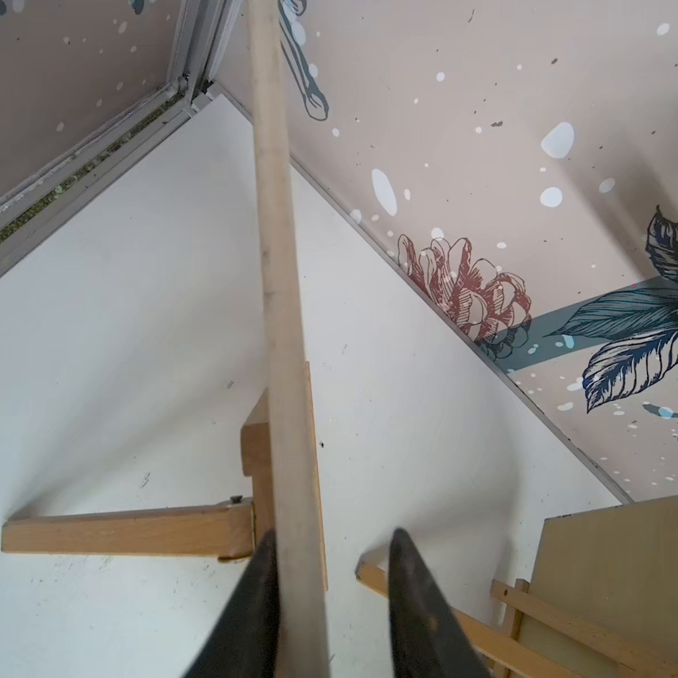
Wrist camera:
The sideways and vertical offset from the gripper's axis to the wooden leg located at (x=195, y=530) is 6.5 centimeters left and 7.0 centimeters down.
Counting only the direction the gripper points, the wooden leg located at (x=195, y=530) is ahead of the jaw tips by 5.7 centimeters.
